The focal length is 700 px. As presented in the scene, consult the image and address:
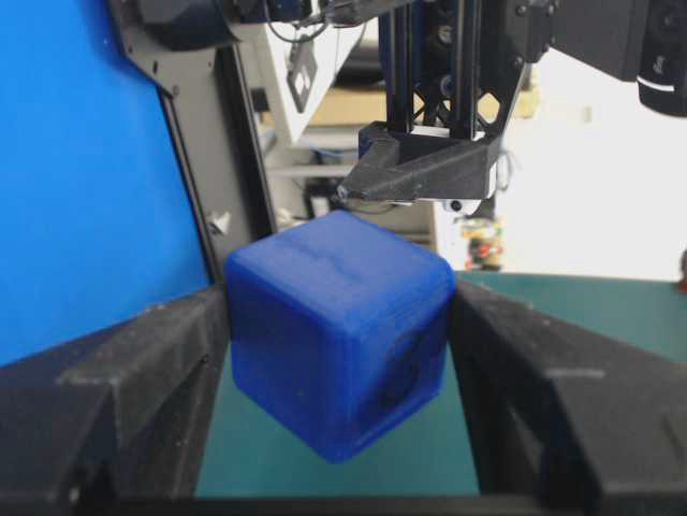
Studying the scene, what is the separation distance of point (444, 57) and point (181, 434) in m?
0.235

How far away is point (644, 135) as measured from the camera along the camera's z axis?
8.000 ft

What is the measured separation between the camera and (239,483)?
61.8 cm

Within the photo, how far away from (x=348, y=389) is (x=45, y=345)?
45.8cm

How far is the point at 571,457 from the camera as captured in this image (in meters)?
0.088

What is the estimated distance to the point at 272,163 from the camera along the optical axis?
212.6cm

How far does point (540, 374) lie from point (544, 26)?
0.837ft

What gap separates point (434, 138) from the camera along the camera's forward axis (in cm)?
31.7

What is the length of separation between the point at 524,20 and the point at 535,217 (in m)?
2.435

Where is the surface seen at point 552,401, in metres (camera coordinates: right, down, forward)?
(0.029, 0.018, 0.094)

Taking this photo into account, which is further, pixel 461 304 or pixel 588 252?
pixel 588 252

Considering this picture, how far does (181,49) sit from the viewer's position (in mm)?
637

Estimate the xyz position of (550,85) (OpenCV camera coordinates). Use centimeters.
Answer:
(74.3, -63.7, 245.7)

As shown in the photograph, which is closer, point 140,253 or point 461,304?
point 461,304

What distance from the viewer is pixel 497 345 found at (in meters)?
0.118

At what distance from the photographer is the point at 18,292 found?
503 mm

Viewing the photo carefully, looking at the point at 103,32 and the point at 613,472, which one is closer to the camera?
the point at 613,472

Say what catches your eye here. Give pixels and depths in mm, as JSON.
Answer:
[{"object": "block", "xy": [338, 334], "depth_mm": 130}]
